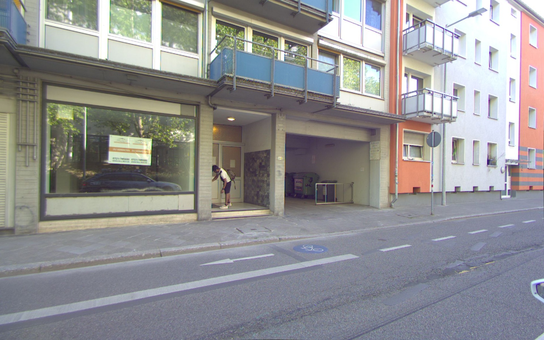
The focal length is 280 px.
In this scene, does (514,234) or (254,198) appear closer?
(514,234)

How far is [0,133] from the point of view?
6084 millimetres

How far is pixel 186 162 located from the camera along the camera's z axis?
8.76 m

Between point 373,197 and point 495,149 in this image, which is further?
point 495,149

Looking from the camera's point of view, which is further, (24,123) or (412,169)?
(412,169)

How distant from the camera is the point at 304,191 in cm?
1529

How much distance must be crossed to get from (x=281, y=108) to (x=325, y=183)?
19.3 ft

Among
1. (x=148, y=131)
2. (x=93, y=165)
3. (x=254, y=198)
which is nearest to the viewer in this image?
(x=254, y=198)

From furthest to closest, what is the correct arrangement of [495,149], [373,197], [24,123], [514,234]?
1. [495,149]
2. [373,197]
3. [514,234]
4. [24,123]

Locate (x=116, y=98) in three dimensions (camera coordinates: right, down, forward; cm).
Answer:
(-403, -181, 715)

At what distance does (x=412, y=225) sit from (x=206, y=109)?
710cm

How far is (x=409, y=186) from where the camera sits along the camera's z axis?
12925 millimetres

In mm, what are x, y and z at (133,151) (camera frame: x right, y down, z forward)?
(-3734, -523, 7420)

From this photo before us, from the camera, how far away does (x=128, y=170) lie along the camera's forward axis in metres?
19.7

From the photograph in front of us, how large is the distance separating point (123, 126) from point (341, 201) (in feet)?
35.1

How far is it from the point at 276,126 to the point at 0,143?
6.97 metres

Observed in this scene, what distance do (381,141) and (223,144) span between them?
266 inches

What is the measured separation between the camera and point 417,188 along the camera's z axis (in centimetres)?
1334

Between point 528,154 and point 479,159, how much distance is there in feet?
24.8

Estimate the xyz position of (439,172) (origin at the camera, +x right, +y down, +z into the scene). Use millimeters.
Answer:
(8348, 47, 14112)

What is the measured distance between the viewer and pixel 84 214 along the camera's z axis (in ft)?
22.4

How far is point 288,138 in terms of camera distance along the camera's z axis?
625 inches

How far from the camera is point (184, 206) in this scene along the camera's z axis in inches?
317
